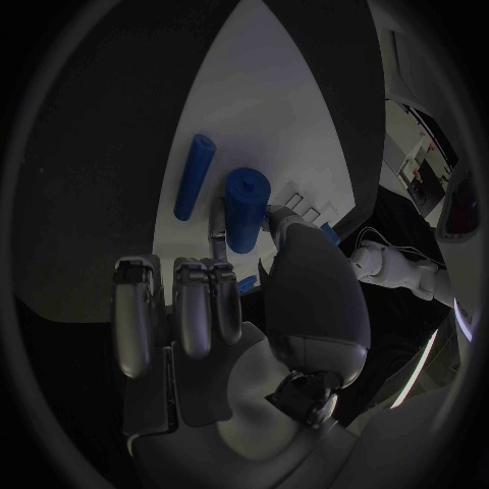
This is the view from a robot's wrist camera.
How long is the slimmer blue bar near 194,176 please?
50mm
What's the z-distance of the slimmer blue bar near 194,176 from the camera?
75mm
